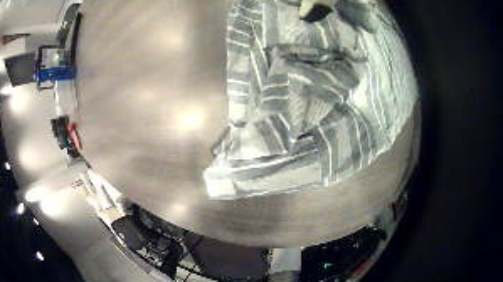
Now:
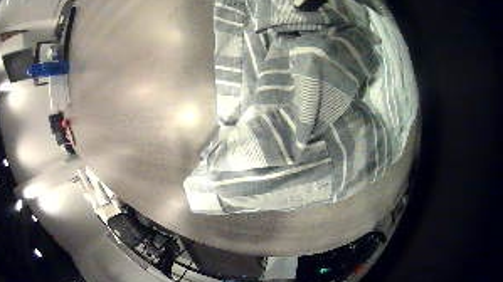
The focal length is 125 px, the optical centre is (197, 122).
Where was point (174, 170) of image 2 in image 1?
[187, 168]
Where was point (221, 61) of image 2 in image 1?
[231, 75]
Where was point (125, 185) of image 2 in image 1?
[138, 184]
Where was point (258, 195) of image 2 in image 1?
[265, 178]
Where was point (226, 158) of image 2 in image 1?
[239, 149]
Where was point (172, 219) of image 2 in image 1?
[184, 213]
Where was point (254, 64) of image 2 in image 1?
[259, 79]
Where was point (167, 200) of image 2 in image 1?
[180, 196]
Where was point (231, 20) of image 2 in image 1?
[240, 42]
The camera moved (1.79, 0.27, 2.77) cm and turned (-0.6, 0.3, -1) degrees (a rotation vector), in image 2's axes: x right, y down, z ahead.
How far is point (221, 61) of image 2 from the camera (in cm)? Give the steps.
Same point in image 1: (231, 75)
Lens distortion: too large to triangulate
Depth by eye: about 11.2 cm
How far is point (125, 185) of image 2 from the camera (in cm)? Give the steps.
Same point in image 1: (138, 184)
Lens distortion: too large to triangulate
Depth by eye: about 31.4 cm
